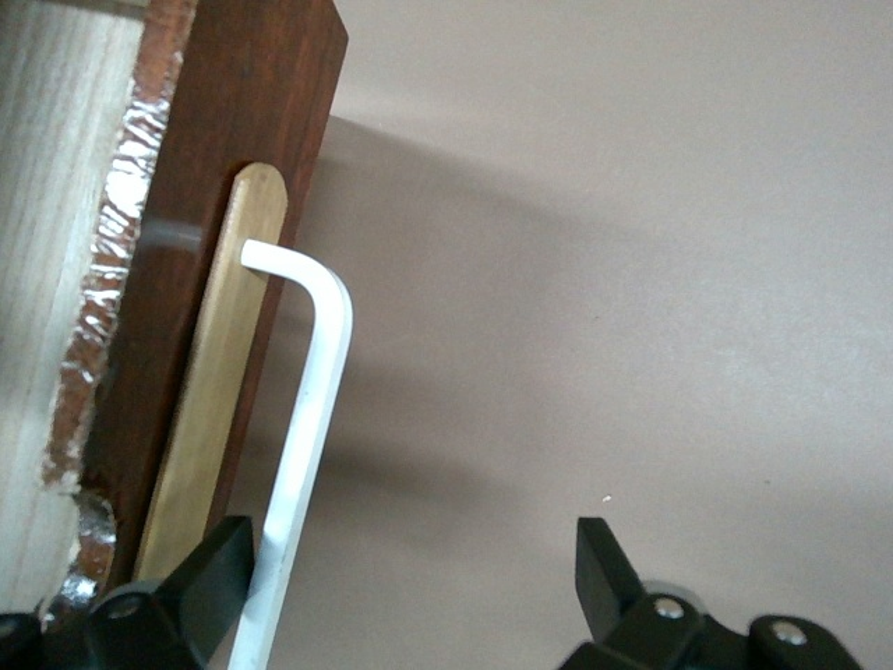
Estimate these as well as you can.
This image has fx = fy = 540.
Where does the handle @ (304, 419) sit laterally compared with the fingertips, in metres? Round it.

0.03 left

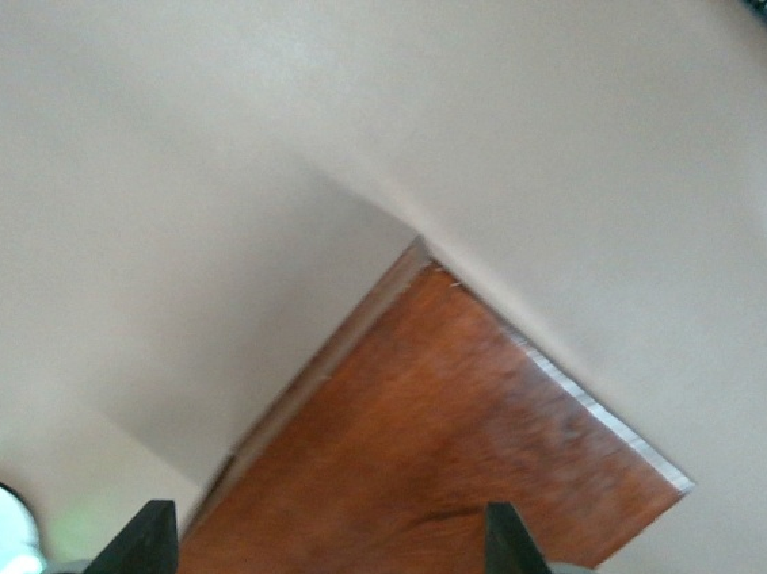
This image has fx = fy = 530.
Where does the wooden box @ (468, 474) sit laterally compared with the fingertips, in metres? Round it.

0.09 right

